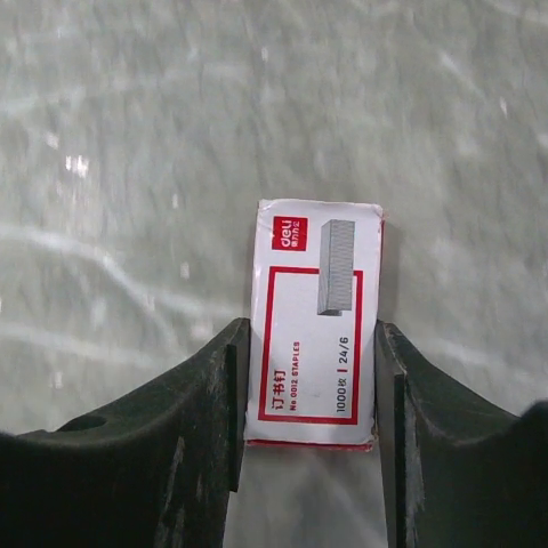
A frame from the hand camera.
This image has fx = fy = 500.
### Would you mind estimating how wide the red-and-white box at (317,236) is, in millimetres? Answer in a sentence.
The real-world width of the red-and-white box at (317,236) is close to 34 mm.

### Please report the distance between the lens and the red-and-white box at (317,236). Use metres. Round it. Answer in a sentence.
The red-and-white box at (317,236) lies at roughly 0.14 m from the camera.

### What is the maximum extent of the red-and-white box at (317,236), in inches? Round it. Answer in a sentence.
The longest visible dimension of the red-and-white box at (317,236) is 3 in.

